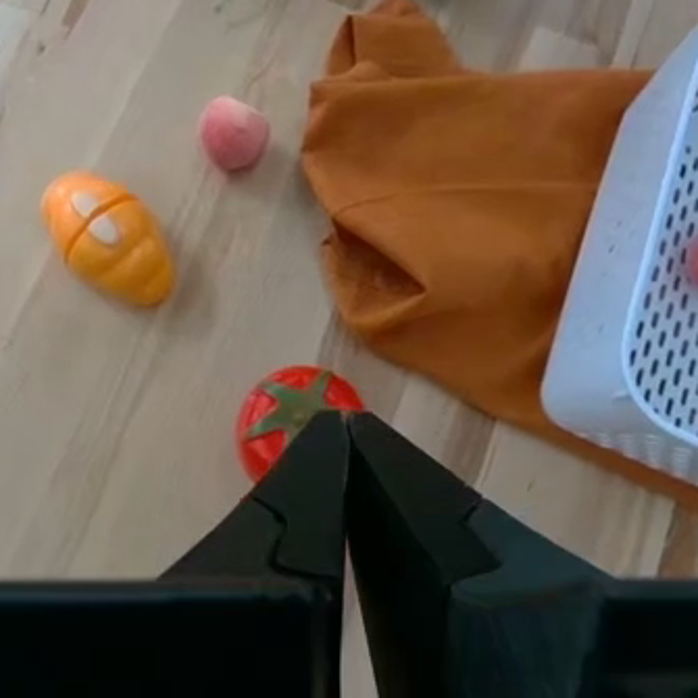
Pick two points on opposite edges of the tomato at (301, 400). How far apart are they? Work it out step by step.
Actual size ≈ 4.8 cm
Edges: (238, 445), (337, 376)
Apparent size = sqrt((337 - 238)^2 + (445 - 376)^2) = 121 px
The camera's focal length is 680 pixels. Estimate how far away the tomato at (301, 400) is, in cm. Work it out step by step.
Distance from the camera = focal length * actual size / apparent size = 680 * 4.8 / 121 = 27.0 cm
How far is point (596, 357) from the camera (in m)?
0.24
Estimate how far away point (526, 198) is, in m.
0.31
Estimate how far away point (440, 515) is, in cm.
7.0
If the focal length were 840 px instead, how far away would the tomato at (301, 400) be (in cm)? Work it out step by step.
Distance from the camera = focal length * actual size / apparent size = 840 * 4.8 / 121 = 33.3 cm
